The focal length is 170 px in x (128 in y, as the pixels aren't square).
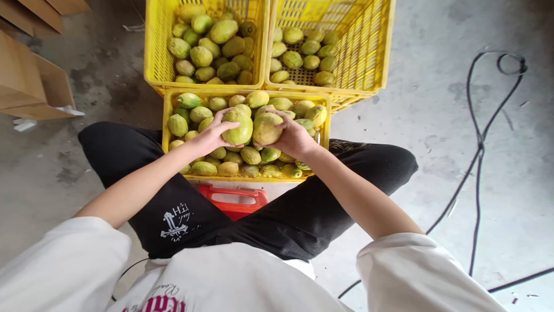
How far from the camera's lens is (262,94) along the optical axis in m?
0.475

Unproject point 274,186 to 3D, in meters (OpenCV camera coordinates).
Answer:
(-0.015, 0.185, 0.764)

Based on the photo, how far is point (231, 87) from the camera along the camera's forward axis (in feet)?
1.626

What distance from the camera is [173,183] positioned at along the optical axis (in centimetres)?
28.8

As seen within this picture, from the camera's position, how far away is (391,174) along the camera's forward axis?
0.333 m

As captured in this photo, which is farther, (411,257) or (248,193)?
(248,193)

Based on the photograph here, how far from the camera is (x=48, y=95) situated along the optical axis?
0.516 meters

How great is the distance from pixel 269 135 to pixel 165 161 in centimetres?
20.8

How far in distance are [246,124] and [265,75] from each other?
0.293 m

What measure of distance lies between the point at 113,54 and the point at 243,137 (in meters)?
0.868

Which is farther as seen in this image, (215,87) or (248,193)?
(248,193)

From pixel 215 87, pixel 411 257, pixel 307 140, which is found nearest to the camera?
pixel 411 257

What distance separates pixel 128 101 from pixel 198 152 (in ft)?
2.245

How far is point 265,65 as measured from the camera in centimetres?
52.6

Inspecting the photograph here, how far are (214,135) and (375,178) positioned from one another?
28.9 cm

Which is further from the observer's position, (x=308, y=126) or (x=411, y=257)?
(x=308, y=126)

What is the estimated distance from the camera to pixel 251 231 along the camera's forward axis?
13.17 inches

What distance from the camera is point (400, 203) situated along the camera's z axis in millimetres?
963

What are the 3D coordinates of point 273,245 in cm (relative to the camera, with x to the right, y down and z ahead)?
(-0.5, 23.0, 30.8)

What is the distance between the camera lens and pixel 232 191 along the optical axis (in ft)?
2.026

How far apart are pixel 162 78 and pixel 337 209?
2.319 ft

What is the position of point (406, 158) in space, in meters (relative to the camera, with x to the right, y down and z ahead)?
(0.205, 0.011, 0.344)

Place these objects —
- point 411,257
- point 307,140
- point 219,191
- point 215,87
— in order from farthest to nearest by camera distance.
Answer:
point 219,191
point 215,87
point 307,140
point 411,257
